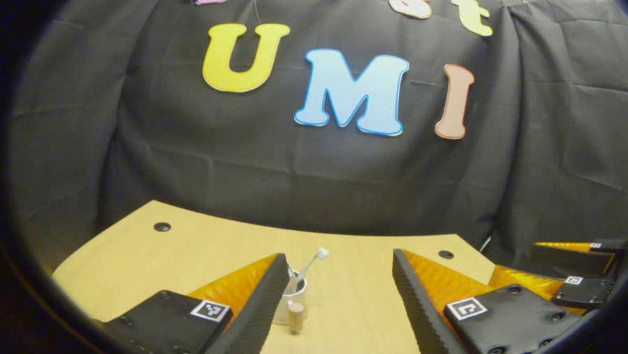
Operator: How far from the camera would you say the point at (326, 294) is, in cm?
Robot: 44.8 cm.
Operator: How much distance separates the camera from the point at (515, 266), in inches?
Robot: 23.4 in.
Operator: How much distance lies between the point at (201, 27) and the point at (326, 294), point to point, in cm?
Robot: 122.2 cm.
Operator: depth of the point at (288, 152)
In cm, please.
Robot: 84.9 cm.
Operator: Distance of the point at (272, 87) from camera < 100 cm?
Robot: Yep.
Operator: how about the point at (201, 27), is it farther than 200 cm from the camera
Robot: Nope.
